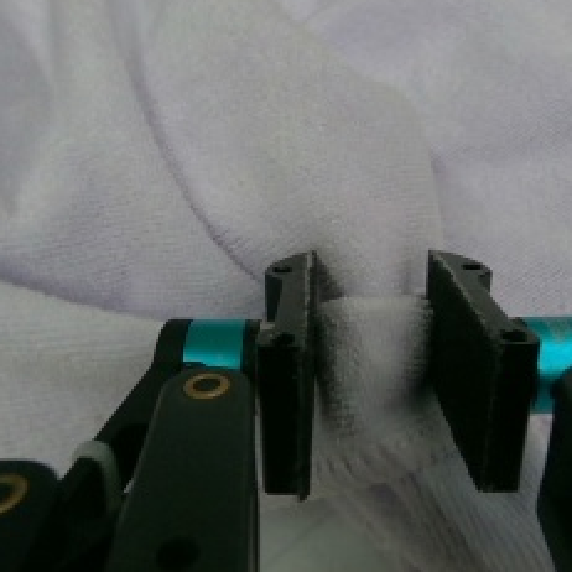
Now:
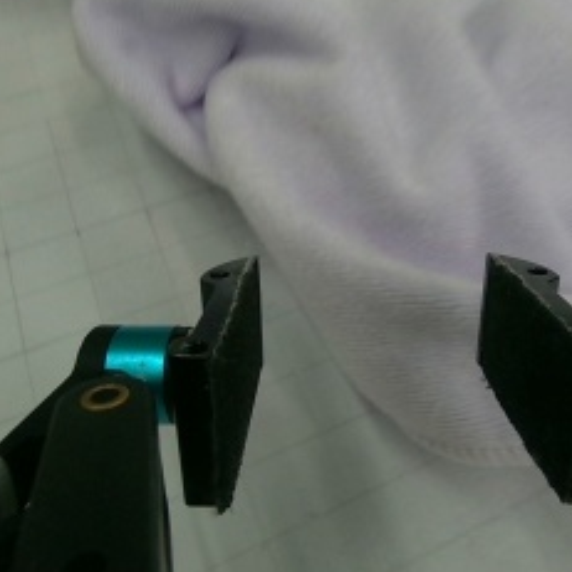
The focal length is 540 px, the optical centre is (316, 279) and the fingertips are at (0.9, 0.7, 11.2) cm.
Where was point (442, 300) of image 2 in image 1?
[46, 354]
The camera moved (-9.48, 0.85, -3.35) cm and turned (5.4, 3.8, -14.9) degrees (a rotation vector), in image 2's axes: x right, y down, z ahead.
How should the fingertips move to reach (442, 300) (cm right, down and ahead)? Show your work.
Match in image 1: (46, 354)
Lens distortion: small
Corrected for the turn = (46, 354) rotated by (-5.4, -3.8, 14.9) degrees = (-21, 329)
Shift in x = -21 - 442 = -463 px
Pixels from centre = -21 - 316 = -337 px
Depth = (focal length * move right - pixels from centre * move ahead) / shift = (540 * (-9.48) - (-337) * (-3.35)) / (-463) = (-5119.2 - 1128.95) / (-463) = -6248.15 / (-463) = 13.5 cm
Right of the camera = (x - centre x) * depth / focal length = (442 - 316) * 13.5 / 540 = 3.1 cm
Down from the camera = (y - centre y) * depth / focal length = (300 - 279) * 13.5 / 540 = 0.5 cm
Offset = (right, down, depth) - fingertips = (3.1, 0.5, 13.5) - (0.9, 0.7, 11.2) = (2.2, -0.2, 2.3) cm
Is that point where the fingertips would close? no
